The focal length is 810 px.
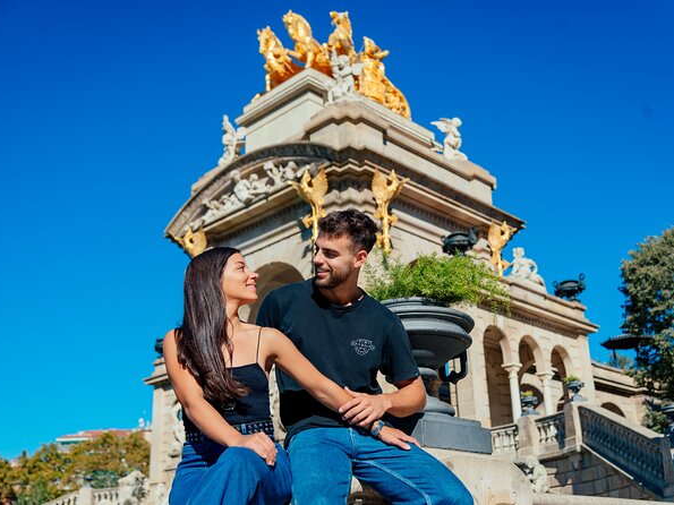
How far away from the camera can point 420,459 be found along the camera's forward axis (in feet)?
12.8

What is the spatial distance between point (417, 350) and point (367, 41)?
26.2 meters

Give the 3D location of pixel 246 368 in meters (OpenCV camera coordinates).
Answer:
(-0.42, 0.54, 3.71)

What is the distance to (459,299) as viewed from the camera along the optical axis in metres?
8.85

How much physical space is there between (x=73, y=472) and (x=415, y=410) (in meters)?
54.0

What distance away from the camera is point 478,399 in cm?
2197

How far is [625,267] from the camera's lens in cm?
3012

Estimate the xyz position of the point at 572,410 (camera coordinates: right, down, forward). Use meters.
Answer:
(4.94, 3.32, 16.97)

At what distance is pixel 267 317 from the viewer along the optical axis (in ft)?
14.3

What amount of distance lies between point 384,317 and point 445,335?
11.0ft

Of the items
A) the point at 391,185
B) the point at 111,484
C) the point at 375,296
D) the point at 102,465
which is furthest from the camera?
the point at 102,465

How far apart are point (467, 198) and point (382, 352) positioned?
22.4 metres

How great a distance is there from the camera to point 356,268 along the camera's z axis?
14.1 ft

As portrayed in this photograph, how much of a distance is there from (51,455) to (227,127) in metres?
33.7

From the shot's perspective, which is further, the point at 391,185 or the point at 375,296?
the point at 391,185

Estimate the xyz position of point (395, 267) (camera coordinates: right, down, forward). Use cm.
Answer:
(73, 19, 1006)

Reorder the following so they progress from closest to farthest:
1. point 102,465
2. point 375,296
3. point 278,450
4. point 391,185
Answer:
point 278,450 → point 375,296 → point 391,185 → point 102,465

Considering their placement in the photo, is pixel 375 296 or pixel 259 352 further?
pixel 375 296

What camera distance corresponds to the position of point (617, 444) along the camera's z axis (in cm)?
1576

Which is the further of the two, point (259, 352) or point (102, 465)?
point (102, 465)

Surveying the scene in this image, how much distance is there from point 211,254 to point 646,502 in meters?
5.73

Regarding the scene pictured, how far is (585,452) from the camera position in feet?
54.5

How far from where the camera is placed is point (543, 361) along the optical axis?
1017 inches
